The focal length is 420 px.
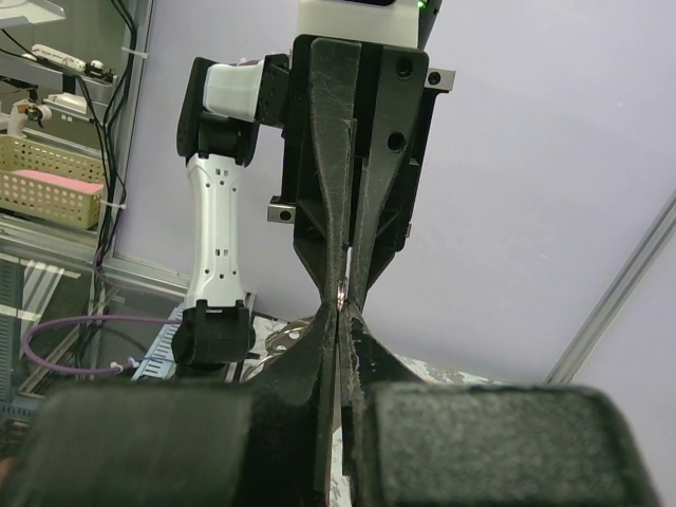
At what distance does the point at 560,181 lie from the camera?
784 mm

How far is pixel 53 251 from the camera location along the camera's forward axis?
0.741 m

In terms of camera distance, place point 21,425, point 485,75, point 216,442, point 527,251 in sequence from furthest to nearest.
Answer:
point 527,251 > point 485,75 > point 21,425 > point 216,442

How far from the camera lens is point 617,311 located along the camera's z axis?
871 mm

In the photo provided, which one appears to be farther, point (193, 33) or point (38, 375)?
point (193, 33)

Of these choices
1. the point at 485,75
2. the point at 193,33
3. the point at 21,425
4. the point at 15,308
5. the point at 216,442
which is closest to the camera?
the point at 216,442

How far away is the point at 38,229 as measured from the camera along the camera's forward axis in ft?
2.580

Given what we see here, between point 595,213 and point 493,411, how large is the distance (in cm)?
92.6

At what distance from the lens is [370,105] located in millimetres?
182

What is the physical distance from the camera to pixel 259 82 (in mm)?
371

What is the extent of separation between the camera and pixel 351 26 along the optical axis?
188mm

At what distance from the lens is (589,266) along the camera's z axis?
0.858 metres

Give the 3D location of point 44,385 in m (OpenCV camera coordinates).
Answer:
(-0.364, 0.155, 0.501)

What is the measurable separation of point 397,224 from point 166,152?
631 millimetres

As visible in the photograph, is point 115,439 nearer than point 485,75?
Yes

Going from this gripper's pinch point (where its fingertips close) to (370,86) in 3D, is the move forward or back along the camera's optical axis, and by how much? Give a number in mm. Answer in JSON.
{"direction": "forward", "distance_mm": 34}

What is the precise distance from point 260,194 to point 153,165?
193 millimetres

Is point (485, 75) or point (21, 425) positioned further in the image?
point (485, 75)

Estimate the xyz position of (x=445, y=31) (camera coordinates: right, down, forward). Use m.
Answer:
(0.170, -0.374, 0.675)

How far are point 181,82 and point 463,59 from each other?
473 millimetres

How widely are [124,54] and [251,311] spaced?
484 mm

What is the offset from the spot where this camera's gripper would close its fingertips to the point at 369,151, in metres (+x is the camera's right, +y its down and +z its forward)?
(0.012, -0.064, 0.028)

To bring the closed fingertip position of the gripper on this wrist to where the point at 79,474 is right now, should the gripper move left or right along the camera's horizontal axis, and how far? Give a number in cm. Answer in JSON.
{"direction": "left", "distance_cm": 1.9}

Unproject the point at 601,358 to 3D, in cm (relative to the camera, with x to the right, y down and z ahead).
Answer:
(55.8, 21.6, 87.9)

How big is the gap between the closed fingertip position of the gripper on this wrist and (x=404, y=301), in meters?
0.737

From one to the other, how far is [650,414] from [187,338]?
2.655 ft

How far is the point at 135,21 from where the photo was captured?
0.627 meters
